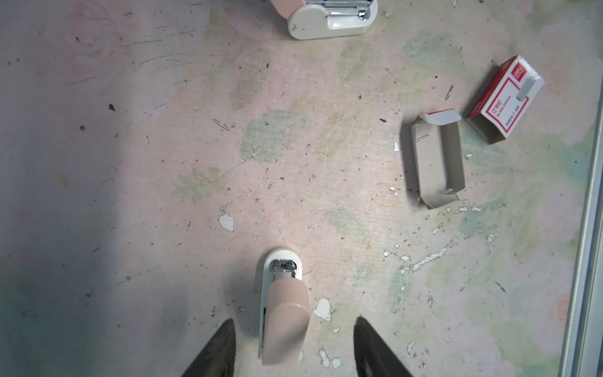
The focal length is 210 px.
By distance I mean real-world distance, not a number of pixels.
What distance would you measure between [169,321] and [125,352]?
34mm

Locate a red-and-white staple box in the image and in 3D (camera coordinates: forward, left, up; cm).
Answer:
(504, 97), at (15.9, -15.8, 7.5)

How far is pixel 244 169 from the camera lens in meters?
0.150

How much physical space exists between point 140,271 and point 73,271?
0.136 ft

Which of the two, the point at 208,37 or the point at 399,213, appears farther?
the point at 399,213

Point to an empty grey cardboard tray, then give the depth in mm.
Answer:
(437, 159), 169 mm

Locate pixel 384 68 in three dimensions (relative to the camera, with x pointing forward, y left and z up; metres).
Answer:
(0.160, -0.068, 0.096)

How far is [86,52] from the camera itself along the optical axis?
134 millimetres

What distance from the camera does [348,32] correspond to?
14.8cm

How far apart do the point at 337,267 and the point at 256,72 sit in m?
0.145

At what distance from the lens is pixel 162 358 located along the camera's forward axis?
0.489ft

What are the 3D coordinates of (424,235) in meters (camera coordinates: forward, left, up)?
(0.171, -0.106, -0.023)

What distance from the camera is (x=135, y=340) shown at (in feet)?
0.479

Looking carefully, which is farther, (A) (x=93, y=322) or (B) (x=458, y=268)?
(B) (x=458, y=268)

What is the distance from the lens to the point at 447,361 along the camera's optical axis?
17.9cm

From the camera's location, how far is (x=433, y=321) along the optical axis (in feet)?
0.577

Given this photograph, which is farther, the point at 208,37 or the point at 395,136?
the point at 395,136

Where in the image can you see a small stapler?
[283, 313]

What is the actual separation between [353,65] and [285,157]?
0.268 feet

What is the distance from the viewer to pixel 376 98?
6.30 inches
